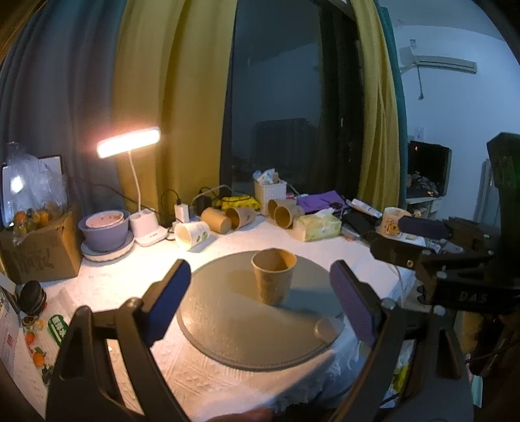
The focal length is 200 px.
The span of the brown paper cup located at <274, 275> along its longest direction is 101 mm.
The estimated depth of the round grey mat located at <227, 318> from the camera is 291 mm.
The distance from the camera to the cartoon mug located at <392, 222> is 501 mm.
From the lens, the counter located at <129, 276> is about 363 mm away.
